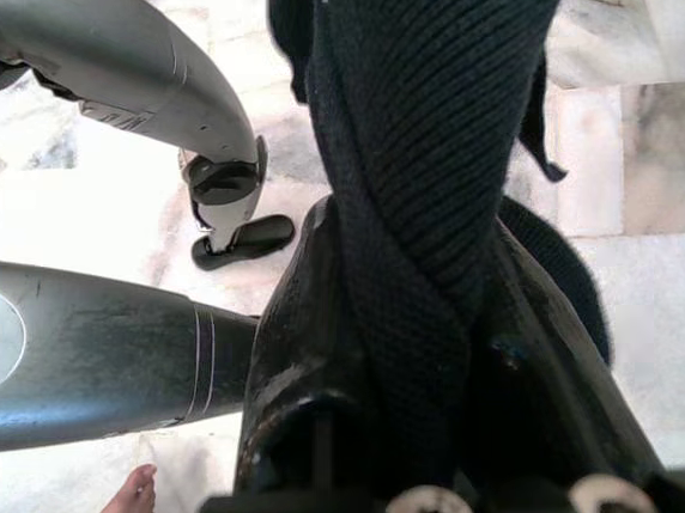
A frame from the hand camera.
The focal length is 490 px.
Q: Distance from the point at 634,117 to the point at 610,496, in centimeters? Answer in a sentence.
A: Between the point at 610,496 and the point at 634,117, the distance is 101.7 cm.
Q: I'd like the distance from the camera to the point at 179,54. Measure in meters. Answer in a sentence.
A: The point at 179,54 is at a depth of 0.357 m.
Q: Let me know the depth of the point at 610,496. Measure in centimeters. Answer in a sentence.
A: The point at 610,496 appears at a camera distance of 6.4 cm.
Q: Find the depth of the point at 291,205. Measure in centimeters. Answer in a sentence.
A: The point at 291,205 is at a depth of 88.7 cm.
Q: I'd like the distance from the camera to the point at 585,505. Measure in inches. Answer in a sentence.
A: The point at 585,505 is at a depth of 2.5 in.
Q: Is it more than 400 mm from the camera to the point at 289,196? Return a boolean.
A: True
